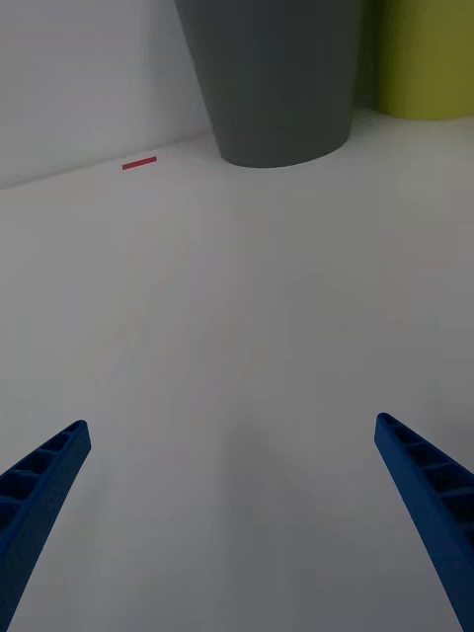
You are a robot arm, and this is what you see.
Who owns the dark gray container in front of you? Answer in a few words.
Can't tell from the photo.
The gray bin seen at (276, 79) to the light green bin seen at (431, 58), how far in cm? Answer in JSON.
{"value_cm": 19.8}
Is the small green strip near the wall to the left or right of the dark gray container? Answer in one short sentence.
The small strip is red, not green, and it is to the left of the dark gray container.
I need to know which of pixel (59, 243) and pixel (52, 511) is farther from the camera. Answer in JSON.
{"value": "pixel (59, 243)"}
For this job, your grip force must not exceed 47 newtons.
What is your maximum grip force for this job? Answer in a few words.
47 newtons
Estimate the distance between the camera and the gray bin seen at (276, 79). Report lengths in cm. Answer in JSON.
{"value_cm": 37.1}
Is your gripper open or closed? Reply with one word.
Open
